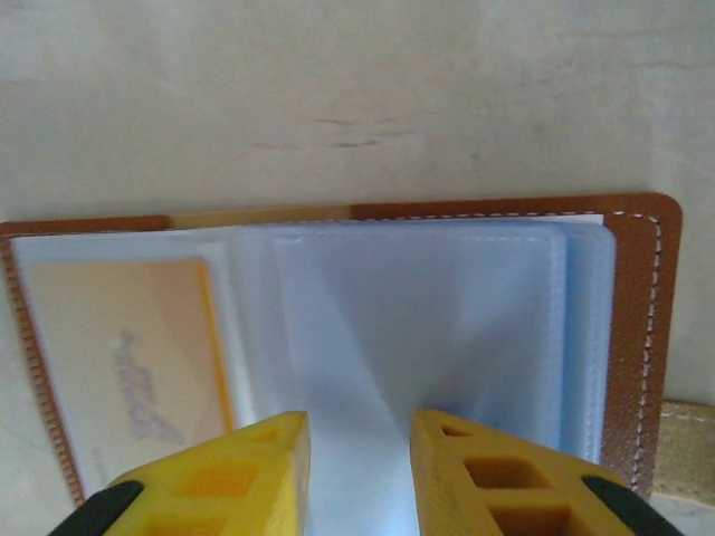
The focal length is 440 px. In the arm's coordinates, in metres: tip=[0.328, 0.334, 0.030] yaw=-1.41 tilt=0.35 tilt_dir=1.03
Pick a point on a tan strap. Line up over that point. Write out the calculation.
Tan strap: at (686, 440)
Spot straight below the gripper: (369, 413)
Error right in the picture ~ 0.064 m
Error up in the picture ~ 0.003 m
Picture right, in the arm's axes = (cos(yaw), sin(yaw)) = (cos(-1.41), sin(-1.41)) = (0.160, -0.987)
Picture up, in the arm's axes = (-sin(yaw), cos(yaw)) = (0.987, 0.160)
Move = error right * picture right + error up * picture up = 0.064 * (0.160, -0.987) + 0.003 * (0.987, 0.160) = (0.013, -0.063) m
Goal = tip + move = (0.328, 0.334) + (0.013, -0.063) = (0.341, 0.271) m
Length of the move = sqrt(0.013**2 + (-0.063)**2) = 0.064 m
Already lined up (within 0.02 m)? 0.064 >= 0.02, so no
